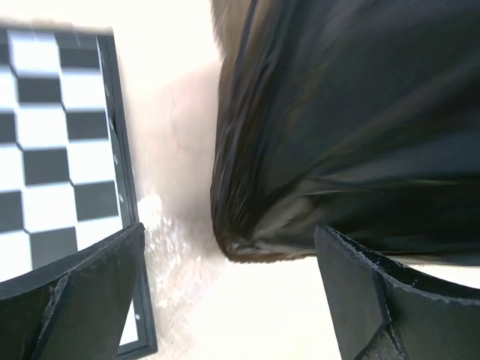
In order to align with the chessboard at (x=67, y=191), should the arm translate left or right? left
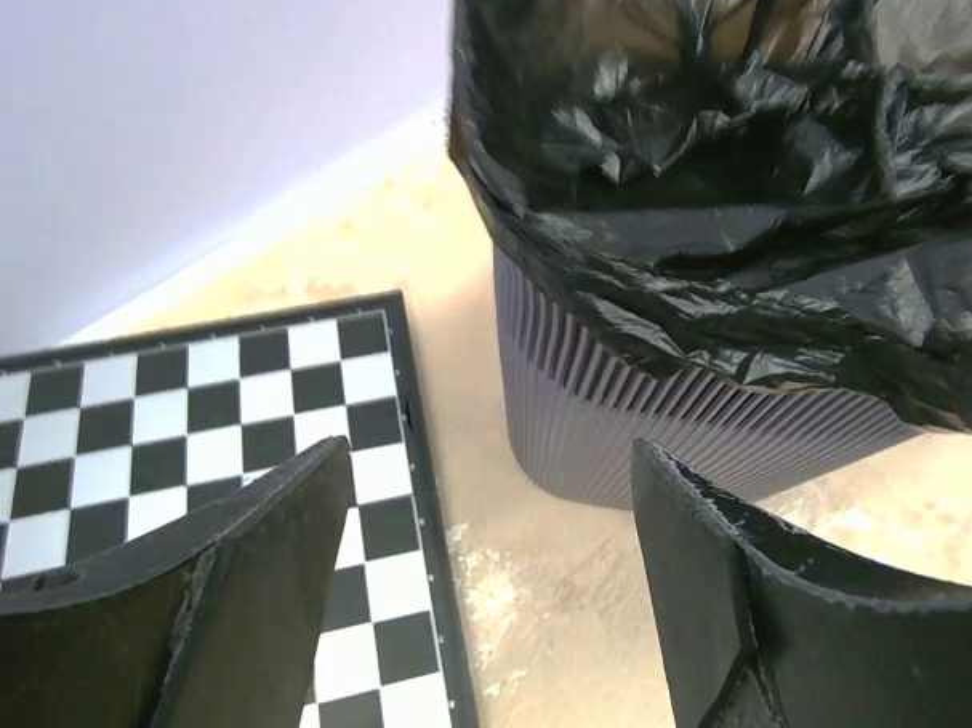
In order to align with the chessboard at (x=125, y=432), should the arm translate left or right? left
